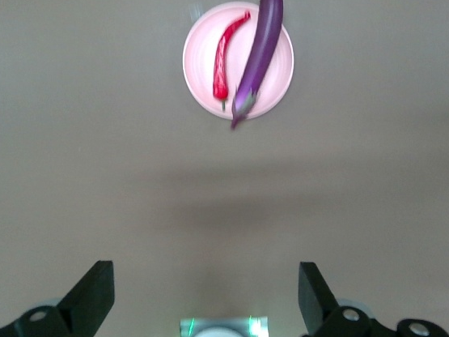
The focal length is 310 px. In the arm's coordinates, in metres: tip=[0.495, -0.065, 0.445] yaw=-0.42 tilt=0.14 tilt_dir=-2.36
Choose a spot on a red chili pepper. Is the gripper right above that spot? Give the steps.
Red chili pepper: at (220, 87)
Going straight down, the gripper lands at: (234, 130)
Gap right in the picture ≈ -0.023 m
Gap up in the picture ≈ 0.082 m
Picture right, in the arm's axes = (cos(yaw), sin(yaw)) = (cos(-0.42), sin(-0.42)) = (0.913, -0.408)
Picture up, in the arm's axes = (-sin(yaw), cos(yaw)) = (0.408, 0.913)
Move = gap right × picture right + gap up × picture up = -0.023 × (0.913, -0.408) + 0.082 × (0.408, 0.913) = (0.012, 0.084) m
Target = tip + move = (0.495, -0.065) + (0.012, 0.084) = (0.507, 0.019) m
Distance to move = √(0.012² + 0.084²) = 0.085 m
Lined up (within 0.02 m)? 0.085 ≥ 0.02, so no
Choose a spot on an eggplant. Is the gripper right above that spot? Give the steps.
Eggplant: at (268, 28)
Going straight down, the gripper lands at: (234, 130)
Gap right in the picture ≈ 0.059 m
Gap up in the picture ≈ 0.173 m
Picture right, in the arm's axes = (cos(yaw), sin(yaw)) = (cos(-0.42), sin(-0.42)) = (0.913, -0.408)
Picture up, in the arm's axes = (-sin(yaw), cos(yaw)) = (0.408, 0.913)
Move = gap right × picture right + gap up × picture up = 0.059 × (0.913, -0.408) + 0.173 × (0.408, 0.913) = (0.124, 0.134) m
Target = tip + move = (0.495, -0.065) + (0.124, 0.134) = (0.619, 0.069) m
Distance to move = √(0.124² + 0.134²) = 0.183 m
Lined up (within 0.02 m)? 0.183 ≥ 0.02, so no
